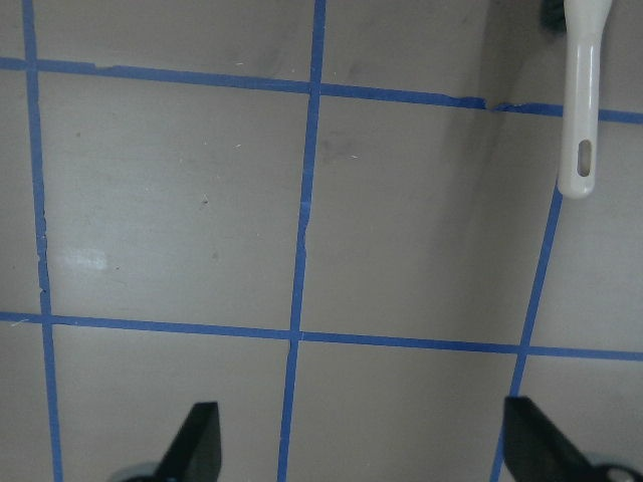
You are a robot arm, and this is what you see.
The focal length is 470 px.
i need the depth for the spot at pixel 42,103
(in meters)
around 0.407m
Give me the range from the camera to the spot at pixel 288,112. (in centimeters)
around 41.6cm
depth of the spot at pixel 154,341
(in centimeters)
around 47.2cm
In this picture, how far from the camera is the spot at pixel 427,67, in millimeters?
around 409mm
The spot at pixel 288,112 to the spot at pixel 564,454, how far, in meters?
around 0.358m
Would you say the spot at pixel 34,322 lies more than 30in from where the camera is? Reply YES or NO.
NO
